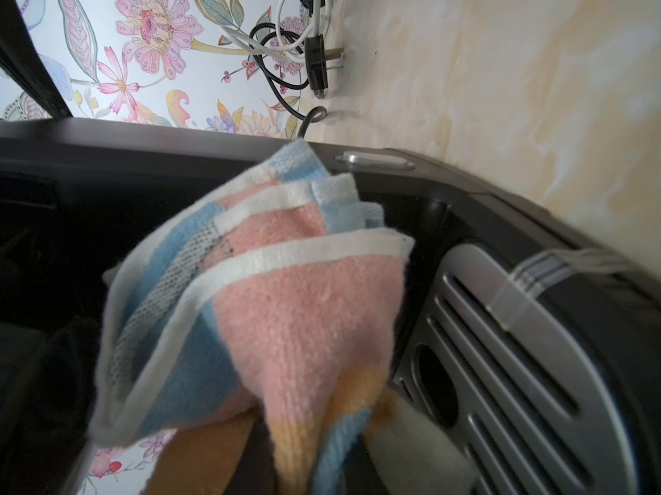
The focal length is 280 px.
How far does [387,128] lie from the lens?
0.196 meters

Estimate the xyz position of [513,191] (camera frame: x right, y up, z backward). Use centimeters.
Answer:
(6.5, 1.9, -10.6)

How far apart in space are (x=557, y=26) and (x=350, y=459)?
0.430ft

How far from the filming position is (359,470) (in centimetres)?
5.8

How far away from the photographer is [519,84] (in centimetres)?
10.5

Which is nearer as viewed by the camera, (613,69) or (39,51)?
(613,69)

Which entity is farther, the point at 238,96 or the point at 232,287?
the point at 238,96

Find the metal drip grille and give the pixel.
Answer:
[513,376]

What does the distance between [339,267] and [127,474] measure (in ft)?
0.271

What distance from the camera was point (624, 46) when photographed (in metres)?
0.078

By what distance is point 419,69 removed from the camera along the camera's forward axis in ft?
0.534

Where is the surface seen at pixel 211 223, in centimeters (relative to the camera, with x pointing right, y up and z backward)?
(-3.1, 0.6, -6.9)

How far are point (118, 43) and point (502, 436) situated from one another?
724mm

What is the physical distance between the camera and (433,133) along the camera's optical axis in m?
0.149

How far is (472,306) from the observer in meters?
0.089

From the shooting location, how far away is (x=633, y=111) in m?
0.076

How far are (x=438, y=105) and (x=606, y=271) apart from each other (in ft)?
0.347

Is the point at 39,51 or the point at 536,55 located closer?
the point at 536,55
